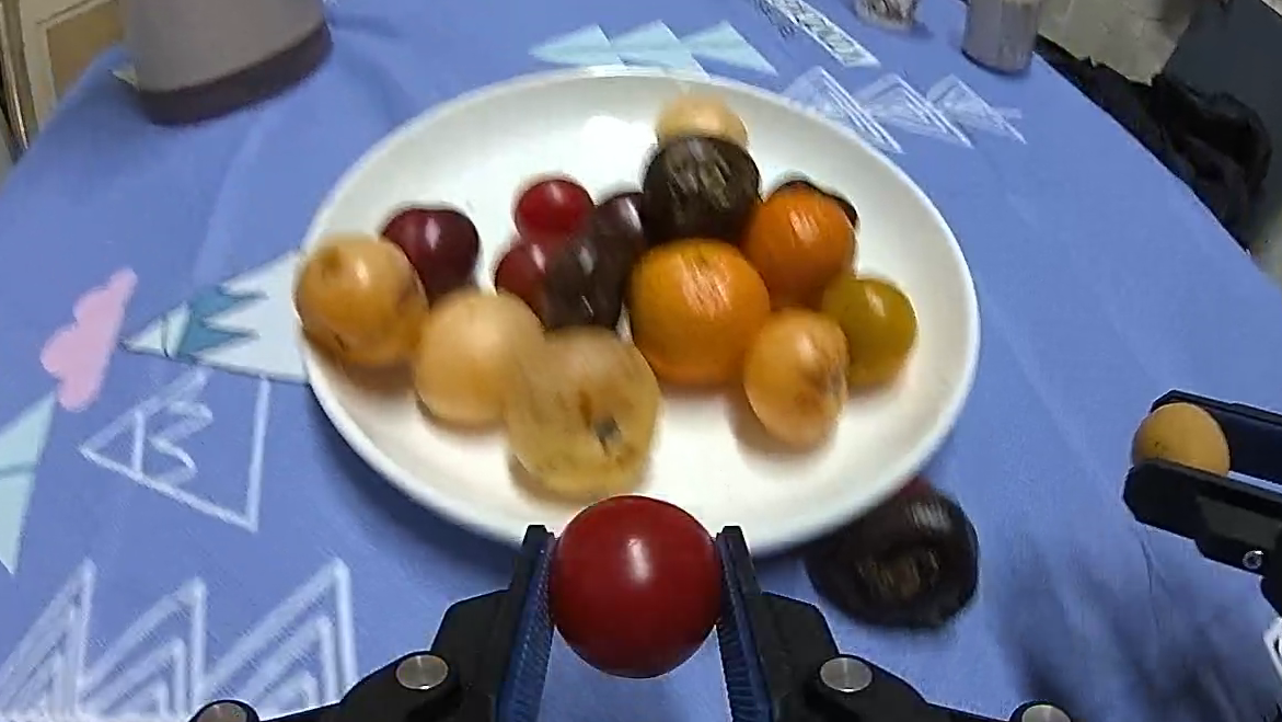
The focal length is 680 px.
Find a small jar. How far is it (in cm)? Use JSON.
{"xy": [1001, 9], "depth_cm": 42.8}
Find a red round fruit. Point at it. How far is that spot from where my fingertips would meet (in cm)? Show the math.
Where the fingertips would meet: at (634, 552), depth ~ 13.1 cm
Red round fruit: at (636, 584), depth ~ 10.0 cm
Ahead = object depth - fingertip depth = 10.0 - 13.1 = -3.1 cm
Right of the fingertips ~ 0.0 cm
Down from the fingertips ~ -0.3 cm
Straight-line distance = sqrt(ahead**2 + right**2 + down**2) = sqrt((-3.1)**2 + 0.0**2 + (-0.3)**2) = 3.1 cm
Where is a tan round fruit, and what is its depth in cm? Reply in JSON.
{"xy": [1181, 438], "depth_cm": 12.3}
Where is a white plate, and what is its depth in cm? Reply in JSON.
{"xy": [946, 288], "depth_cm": 24.2}
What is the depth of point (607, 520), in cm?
10.8
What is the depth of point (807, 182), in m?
0.284
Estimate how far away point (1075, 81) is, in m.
1.054
